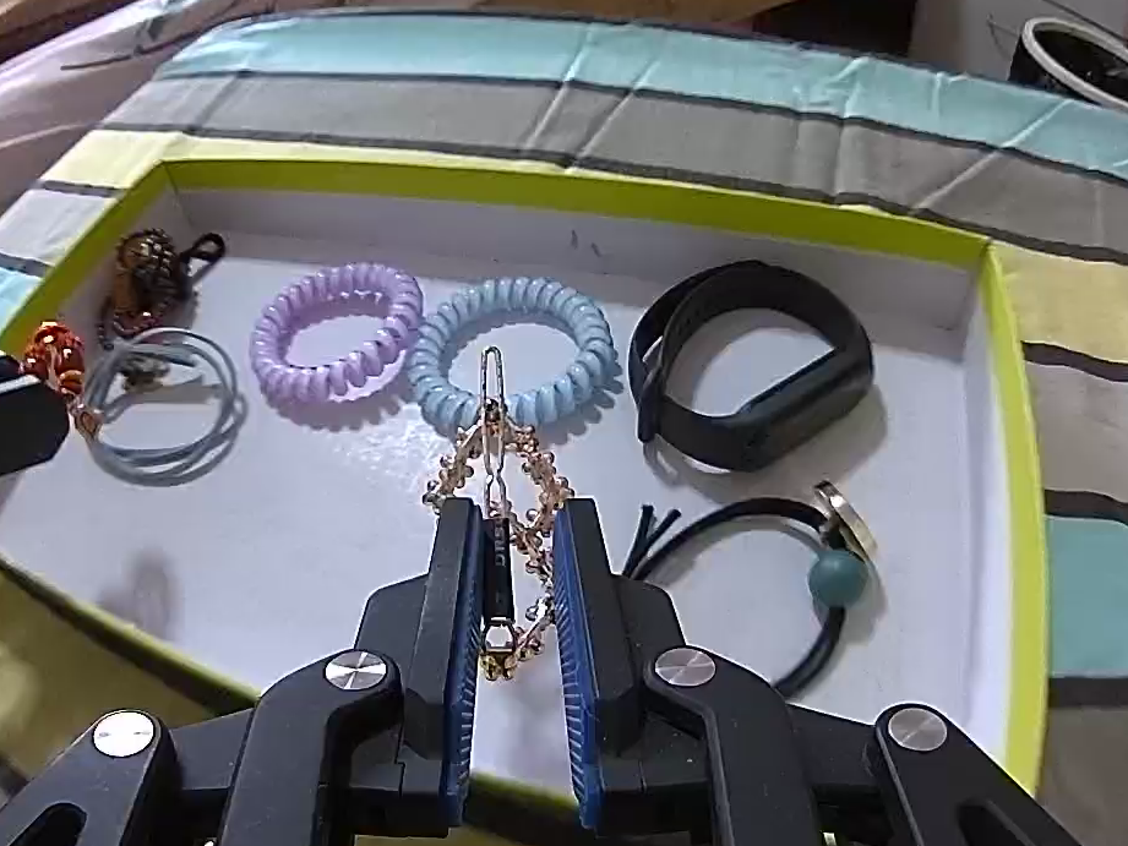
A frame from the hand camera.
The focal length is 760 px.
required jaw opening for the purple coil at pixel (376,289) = 5.4 centimetres
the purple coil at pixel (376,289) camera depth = 22.2 centimetres
